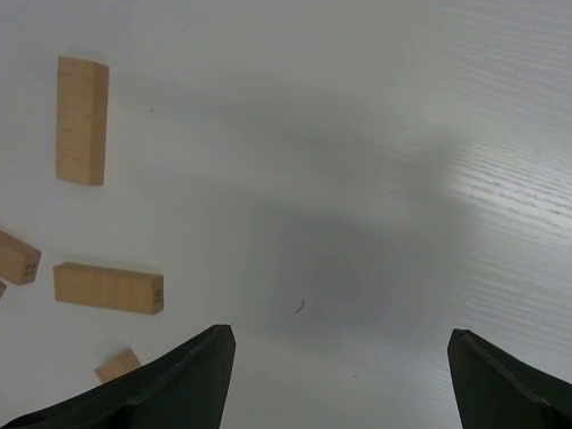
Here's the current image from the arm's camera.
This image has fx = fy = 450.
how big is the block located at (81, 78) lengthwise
Looks like 7.4 cm.

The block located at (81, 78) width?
2.8 cm or so.

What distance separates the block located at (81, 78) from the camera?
Depth: 26.9 cm.

